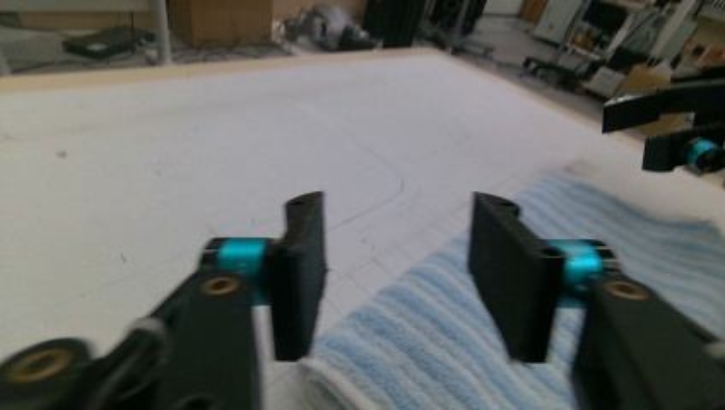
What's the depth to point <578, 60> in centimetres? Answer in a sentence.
Point <578, 60> is at a depth of 324 cm.

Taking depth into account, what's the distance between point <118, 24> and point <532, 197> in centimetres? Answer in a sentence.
The vector from point <118, 24> to point <532, 197> has a length of 233 cm.

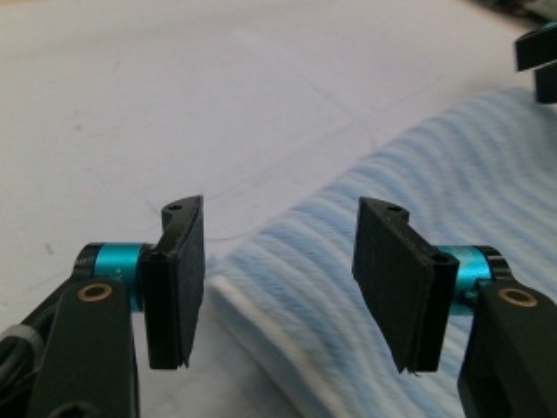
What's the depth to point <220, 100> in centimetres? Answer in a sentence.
Point <220, 100> is at a depth of 22 cm.

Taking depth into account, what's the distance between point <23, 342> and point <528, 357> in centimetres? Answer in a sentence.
The vector from point <23, 342> to point <528, 357> has a length of 8 cm.

